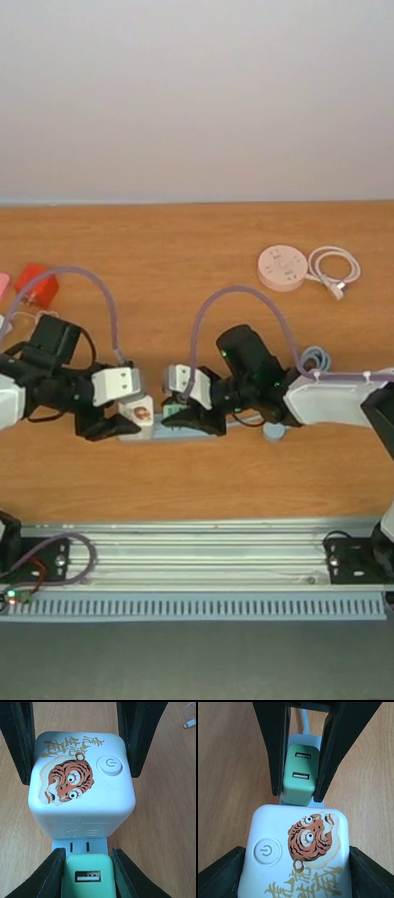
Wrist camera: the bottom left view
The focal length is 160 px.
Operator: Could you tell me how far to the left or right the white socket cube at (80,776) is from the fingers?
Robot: left: 0.4 cm
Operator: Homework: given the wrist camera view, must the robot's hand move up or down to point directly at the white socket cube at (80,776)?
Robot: up
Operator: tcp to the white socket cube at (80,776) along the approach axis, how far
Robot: 1.2 cm
